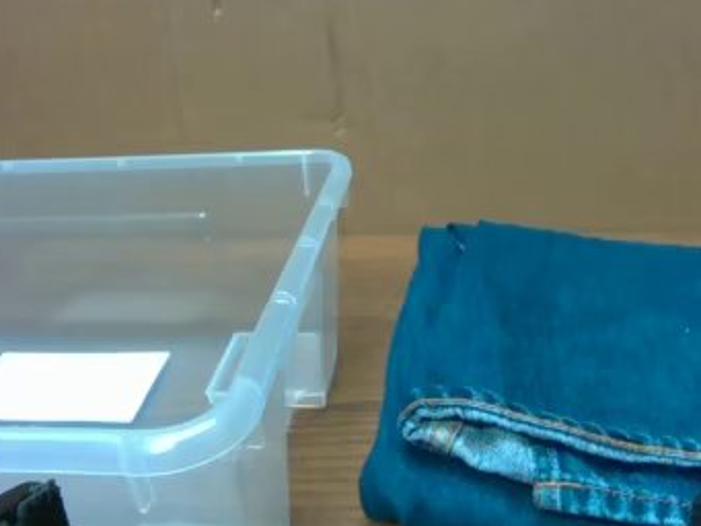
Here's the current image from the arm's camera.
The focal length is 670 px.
**In terms of depth, which comes first from the camera: the surface at (695, 457) or the surface at (288, 126)?**
surface at (695, 457)

**Between the surface at (319, 440) and the surface at (652, 3), how much farther out is the latter? [millimeters] No need to be exact. Digits only.**
149

**please estimate depth for the surface at (309, 520)
[millimeters] No need to be exact. Digits only.**
328

**Distance of the surface at (502, 93) from camera < 800 millimeters? Reply YES or NO.**
YES

**Tell me how far into the scene the surface at (401, 440) sits, measured from the camera. [millimeters] No need to be exact. Digits only.**
314

